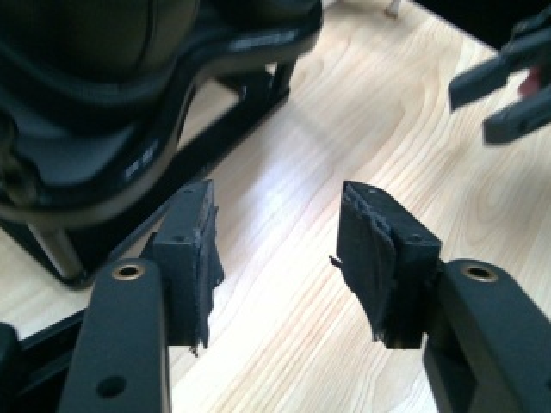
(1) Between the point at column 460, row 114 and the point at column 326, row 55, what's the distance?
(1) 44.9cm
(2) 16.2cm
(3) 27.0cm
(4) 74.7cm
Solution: (2)
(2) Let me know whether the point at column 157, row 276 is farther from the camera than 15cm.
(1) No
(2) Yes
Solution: (1)
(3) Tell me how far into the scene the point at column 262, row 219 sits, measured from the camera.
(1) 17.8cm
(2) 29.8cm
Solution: (2)
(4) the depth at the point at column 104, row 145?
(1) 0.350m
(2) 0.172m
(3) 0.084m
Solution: (2)
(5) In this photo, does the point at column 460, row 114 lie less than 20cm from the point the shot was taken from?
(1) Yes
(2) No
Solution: (2)
